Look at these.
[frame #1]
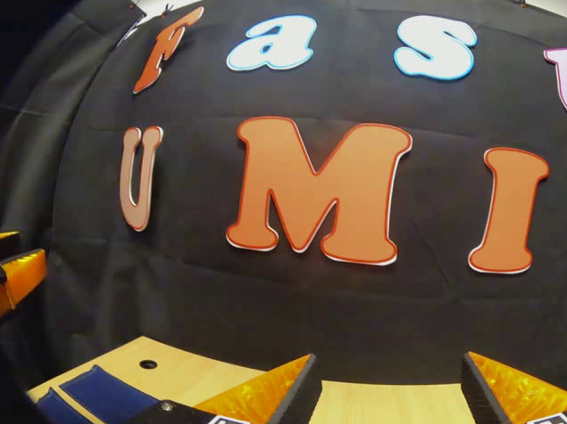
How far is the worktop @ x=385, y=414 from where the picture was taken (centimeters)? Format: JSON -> {"answer_cm": 44.7}
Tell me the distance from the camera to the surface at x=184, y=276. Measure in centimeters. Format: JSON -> {"answer_cm": 68.4}
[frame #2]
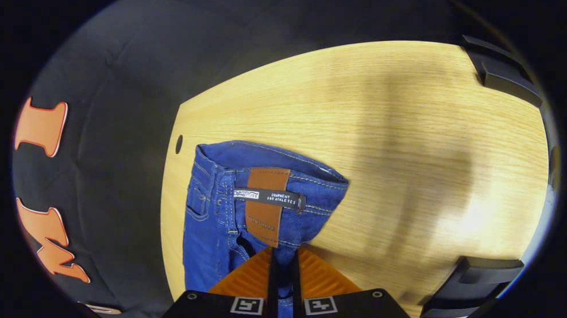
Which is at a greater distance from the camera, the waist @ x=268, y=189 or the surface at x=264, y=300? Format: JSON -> {"answer": "waist @ x=268, y=189"}
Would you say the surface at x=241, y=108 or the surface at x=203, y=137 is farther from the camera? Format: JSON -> {"answer": "surface at x=203, y=137"}
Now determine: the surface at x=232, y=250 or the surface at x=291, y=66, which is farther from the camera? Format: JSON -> {"answer": "surface at x=291, y=66"}
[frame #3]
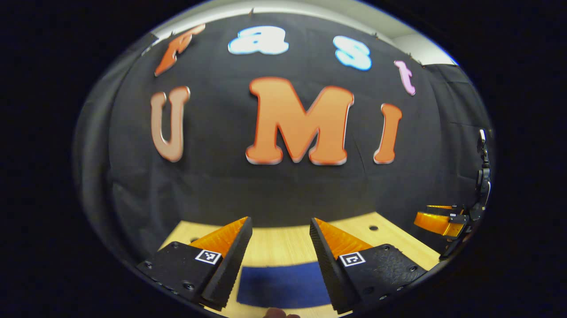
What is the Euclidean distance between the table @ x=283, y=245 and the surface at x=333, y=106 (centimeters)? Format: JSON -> {"answer_cm": 66.0}
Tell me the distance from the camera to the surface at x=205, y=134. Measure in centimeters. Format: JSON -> {"answer_cm": 43.1}
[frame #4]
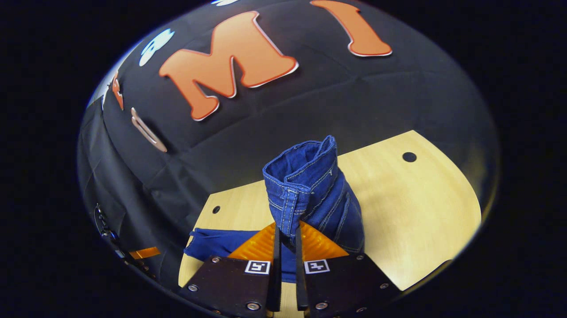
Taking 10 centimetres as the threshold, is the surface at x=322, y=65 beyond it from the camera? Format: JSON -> {"answer": true}
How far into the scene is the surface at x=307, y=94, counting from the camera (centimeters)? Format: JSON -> {"answer_cm": 34.1}
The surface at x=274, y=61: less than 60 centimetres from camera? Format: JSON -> {"answer": true}
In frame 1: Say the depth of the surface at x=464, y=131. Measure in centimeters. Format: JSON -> {"answer_cm": 48.0}
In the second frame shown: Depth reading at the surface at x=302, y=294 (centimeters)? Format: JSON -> {"answer_cm": 6.8}
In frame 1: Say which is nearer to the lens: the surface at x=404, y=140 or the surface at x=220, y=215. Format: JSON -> {"answer": "surface at x=404, y=140"}
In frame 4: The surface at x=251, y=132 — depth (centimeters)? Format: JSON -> {"answer_cm": 43.5}
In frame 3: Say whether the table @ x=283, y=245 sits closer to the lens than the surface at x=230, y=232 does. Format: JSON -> {"answer": false}
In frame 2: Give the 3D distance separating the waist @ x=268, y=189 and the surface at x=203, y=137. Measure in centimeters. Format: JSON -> {"answer_cm": 24.9}
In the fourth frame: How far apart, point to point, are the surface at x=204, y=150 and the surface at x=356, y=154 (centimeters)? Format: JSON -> {"answer_cm": 60.4}
